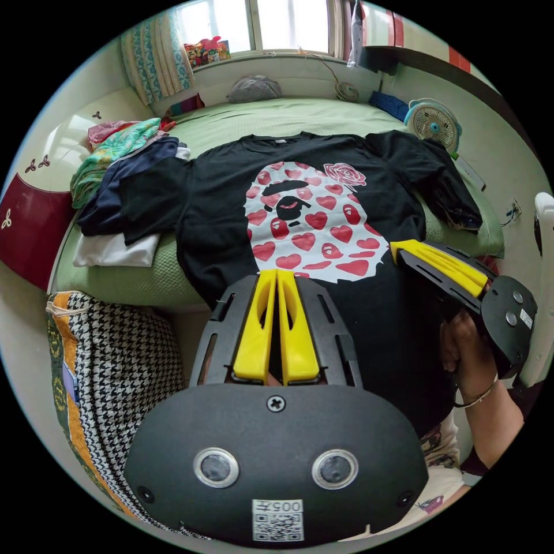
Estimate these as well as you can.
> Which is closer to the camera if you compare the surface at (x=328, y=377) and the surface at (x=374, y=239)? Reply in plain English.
The surface at (x=328, y=377) is the nearer one.
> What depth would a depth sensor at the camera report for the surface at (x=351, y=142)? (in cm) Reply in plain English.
About 36.0 cm from the camera.
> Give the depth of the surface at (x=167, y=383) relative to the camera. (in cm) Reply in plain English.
48.0 cm.
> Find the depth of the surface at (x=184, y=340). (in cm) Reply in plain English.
64.5 cm.
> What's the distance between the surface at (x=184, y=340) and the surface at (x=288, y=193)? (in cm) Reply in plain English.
I'd say 72.9 cm.
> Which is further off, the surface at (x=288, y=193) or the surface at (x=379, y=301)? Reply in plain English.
It would be the surface at (x=288, y=193).
